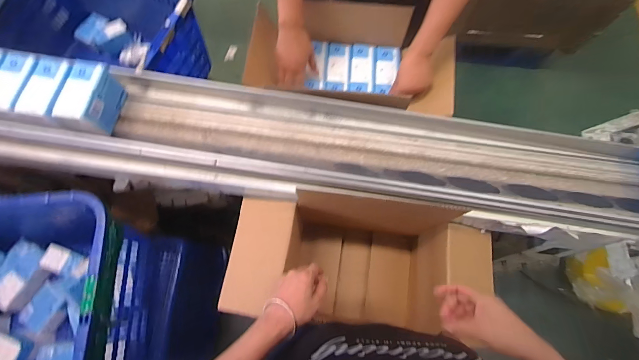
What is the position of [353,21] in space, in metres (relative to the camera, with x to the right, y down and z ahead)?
(0.088, -0.417, 0.837)

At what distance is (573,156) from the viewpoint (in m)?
0.696

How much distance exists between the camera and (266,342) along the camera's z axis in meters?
0.445

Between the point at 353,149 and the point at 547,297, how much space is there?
1.369 meters

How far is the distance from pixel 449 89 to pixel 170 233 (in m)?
1.223

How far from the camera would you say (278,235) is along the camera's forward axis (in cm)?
68.5

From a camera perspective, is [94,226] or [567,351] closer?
[94,226]

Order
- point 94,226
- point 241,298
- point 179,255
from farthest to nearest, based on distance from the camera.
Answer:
1. point 179,255
2. point 94,226
3. point 241,298

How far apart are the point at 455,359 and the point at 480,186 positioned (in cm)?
44.3

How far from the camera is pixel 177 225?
137.5cm

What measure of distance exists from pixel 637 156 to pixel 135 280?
129.7cm

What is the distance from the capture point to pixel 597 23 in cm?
146.4

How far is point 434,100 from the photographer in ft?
2.487

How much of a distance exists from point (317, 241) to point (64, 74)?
2.241 ft

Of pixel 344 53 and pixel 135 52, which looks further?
pixel 135 52

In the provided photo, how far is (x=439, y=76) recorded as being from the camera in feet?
2.501

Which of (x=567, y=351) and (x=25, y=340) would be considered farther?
(x=567, y=351)

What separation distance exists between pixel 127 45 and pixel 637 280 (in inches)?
66.73

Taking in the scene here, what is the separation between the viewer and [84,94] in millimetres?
599

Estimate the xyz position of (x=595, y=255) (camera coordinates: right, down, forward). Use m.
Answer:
(0.632, 0.174, 0.728)

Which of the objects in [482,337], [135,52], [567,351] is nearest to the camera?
[482,337]

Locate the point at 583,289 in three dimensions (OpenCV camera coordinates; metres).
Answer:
(0.638, 0.264, 0.768)

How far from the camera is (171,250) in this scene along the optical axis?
3.563ft
